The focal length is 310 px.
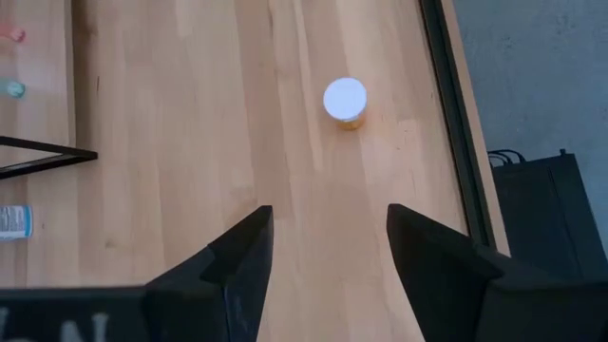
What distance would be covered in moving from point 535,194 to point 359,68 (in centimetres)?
51.5

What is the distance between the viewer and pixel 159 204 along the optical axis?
42.4 cm

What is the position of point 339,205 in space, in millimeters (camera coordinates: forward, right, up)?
(371, 44, -46)

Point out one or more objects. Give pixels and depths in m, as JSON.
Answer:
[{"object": "orange bottle", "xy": [344, 103], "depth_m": 0.317}]

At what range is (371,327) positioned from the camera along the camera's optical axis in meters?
0.346

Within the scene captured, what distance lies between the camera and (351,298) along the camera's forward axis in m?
0.355

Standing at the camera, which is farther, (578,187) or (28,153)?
(578,187)

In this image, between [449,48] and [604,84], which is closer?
[449,48]

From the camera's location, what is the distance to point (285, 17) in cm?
41.7

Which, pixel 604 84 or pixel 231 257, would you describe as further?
pixel 604 84

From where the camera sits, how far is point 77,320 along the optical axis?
0.114 feet

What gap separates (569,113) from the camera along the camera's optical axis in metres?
1.101

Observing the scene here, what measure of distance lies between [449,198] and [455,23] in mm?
206

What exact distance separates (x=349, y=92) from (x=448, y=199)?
0.165 metres

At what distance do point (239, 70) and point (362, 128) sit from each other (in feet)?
0.616

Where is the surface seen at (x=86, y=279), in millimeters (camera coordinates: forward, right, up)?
(435, -311, -161)

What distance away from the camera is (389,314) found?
34.4cm

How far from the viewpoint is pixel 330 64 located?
0.396m
